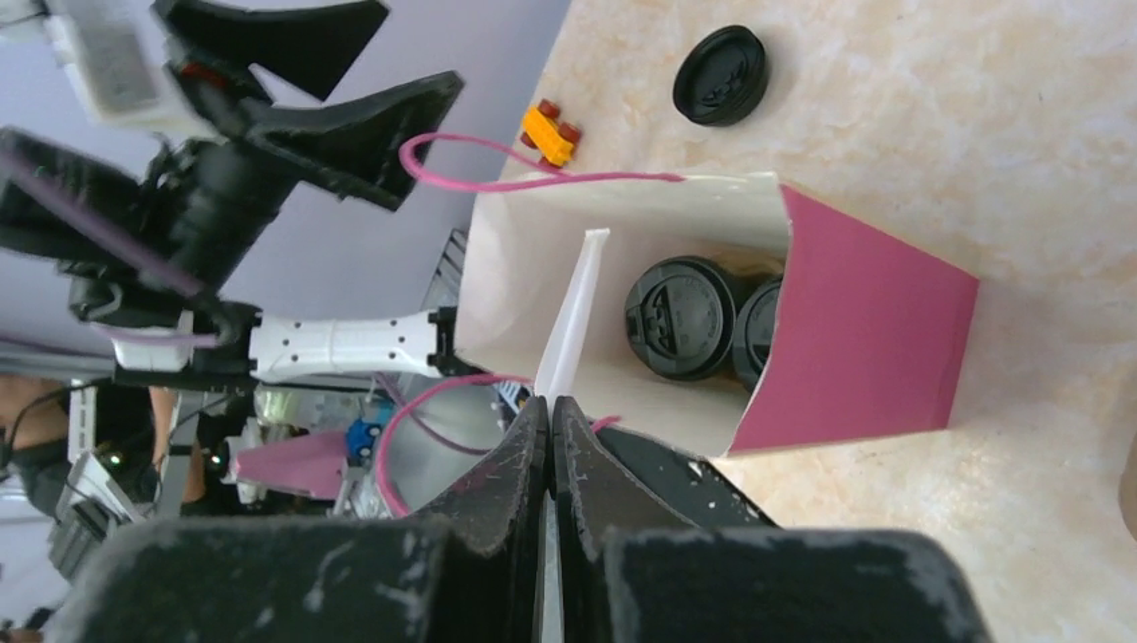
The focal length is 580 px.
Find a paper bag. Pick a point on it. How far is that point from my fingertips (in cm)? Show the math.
Where the fingertips would meet: at (553, 405), depth ≈ 14.9 cm
Paper bag: at (878, 302), depth ≈ 28.1 cm
Ahead = object depth - fingertip depth = 28.1 - 14.9 = 13.2 cm
Right of the fingertips ≈ 15.5 cm
Down from the fingertips ≈ -3.2 cm
Distance = √(ahead² + right² + down²) = √(13.2² + 15.5² + (-3.2)²) = 20.6 cm
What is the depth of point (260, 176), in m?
0.316
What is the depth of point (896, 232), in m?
0.439
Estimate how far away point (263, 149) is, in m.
0.279
